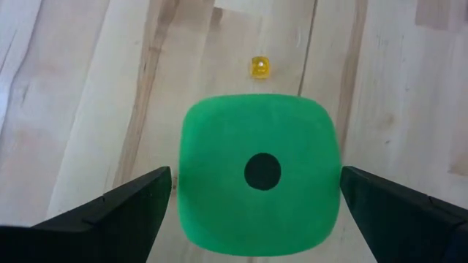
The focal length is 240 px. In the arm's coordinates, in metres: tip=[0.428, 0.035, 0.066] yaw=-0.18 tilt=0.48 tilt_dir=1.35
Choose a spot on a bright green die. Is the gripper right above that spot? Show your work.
Bright green die: pixel (260, 166)
Spot straight below the gripper: (257, 174)
Error right in the image ≈ 0.001 m
Error up in the image ≈ 0.003 m
Image right, in the arm's axes = (cos(yaw), sin(yaw)) = (cos(-0.18), sin(-0.18)) = (0.984, -0.179)
Image up, in the arm's axes = (-sin(yaw), cos(yaw)) = (0.179, 0.984)
Move = error right × image right + error up × image up = 0.001 × (0.984, -0.179) + 0.003 × (0.179, 0.984) = (0.002, 0.003) m
Goal = tip + move = (0.428, 0.035) + (0.002, 0.003) = (0.430, 0.038) m
Distance to move = √(0.002² + 0.003²) = 0.004 m
Lined up (within 0.02 m)? 0.004 < 0.02, so yes
